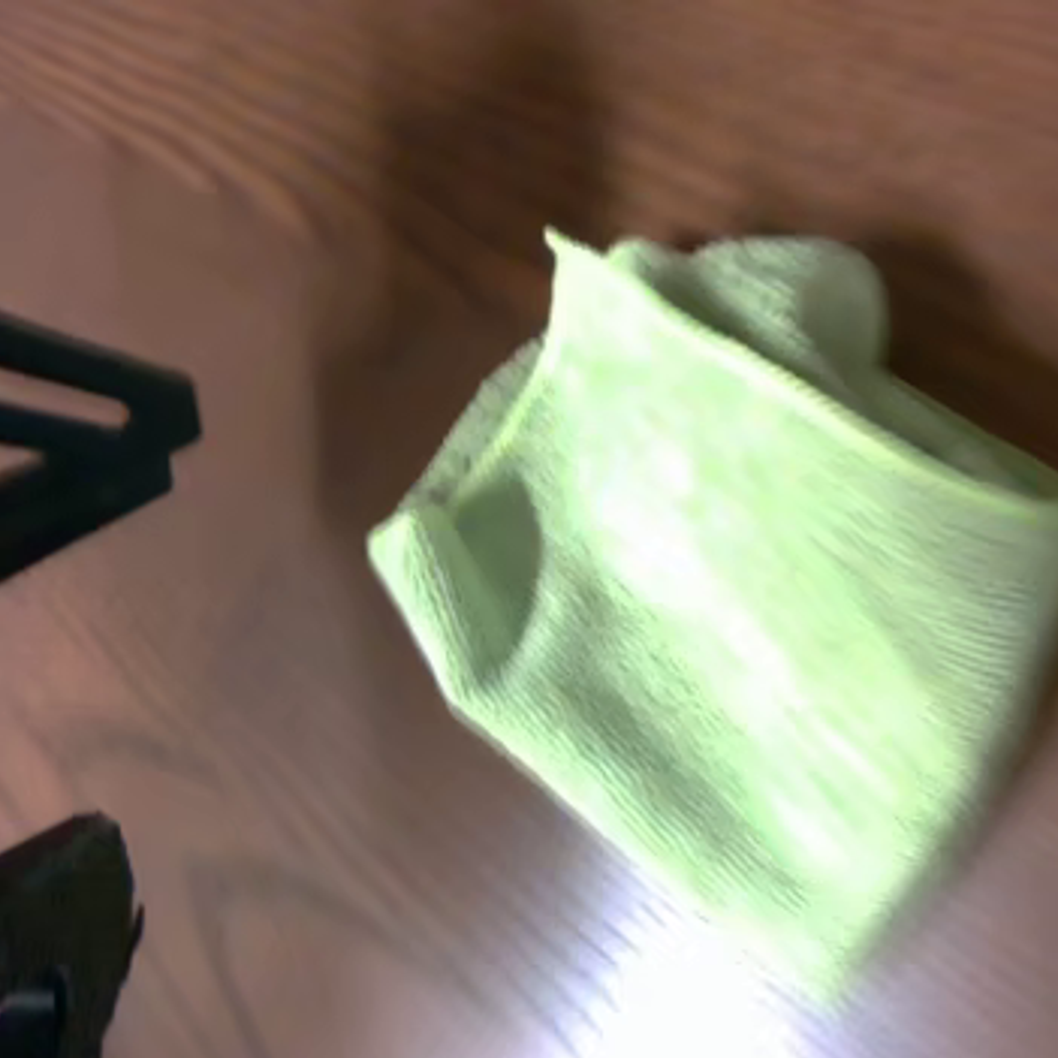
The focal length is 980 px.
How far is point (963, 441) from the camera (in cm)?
21.1
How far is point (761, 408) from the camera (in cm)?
19.1
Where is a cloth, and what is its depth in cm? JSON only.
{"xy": [739, 694], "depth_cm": 21.5}
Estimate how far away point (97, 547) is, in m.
0.378
